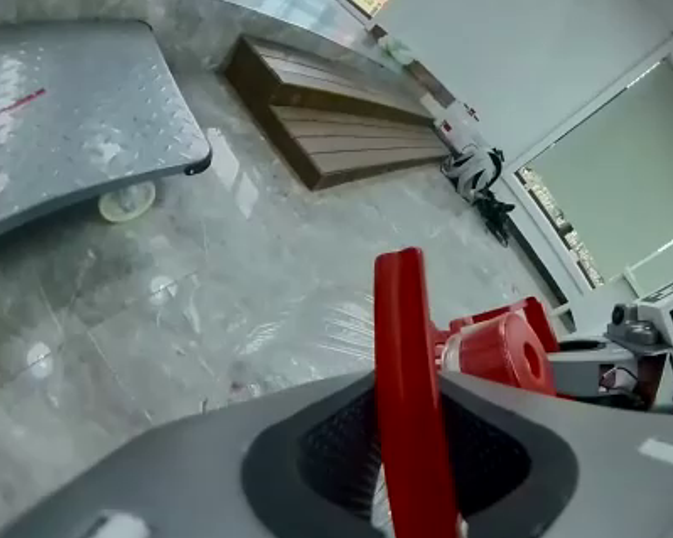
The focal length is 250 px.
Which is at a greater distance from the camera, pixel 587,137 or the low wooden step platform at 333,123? pixel 587,137
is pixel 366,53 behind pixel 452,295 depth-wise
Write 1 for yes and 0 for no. 1
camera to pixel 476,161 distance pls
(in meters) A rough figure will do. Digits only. 1.66
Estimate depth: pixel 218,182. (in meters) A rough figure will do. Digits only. 0.70
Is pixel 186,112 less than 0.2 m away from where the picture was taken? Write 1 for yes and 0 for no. 0
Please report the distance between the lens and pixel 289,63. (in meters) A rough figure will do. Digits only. 0.86
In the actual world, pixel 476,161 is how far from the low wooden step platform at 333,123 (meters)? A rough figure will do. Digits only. 1.29
